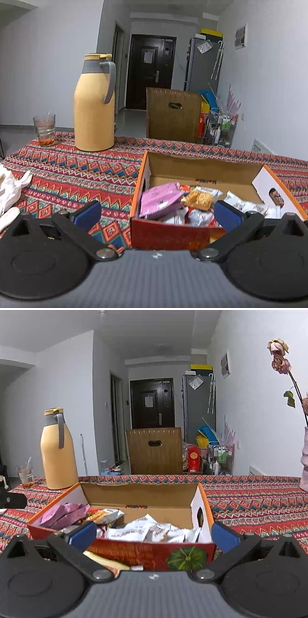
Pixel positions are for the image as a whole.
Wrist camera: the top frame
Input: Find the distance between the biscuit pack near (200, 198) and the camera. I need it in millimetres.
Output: Approximately 320 millimetres.
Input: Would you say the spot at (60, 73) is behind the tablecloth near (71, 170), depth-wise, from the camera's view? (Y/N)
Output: Y
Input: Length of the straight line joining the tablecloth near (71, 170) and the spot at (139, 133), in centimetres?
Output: I get 266.3 centimetres.
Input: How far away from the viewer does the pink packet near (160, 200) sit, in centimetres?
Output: About 25.7 centimetres from the camera.
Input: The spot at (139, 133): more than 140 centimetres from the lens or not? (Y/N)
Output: Y
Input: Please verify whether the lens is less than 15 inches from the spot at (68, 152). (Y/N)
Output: N
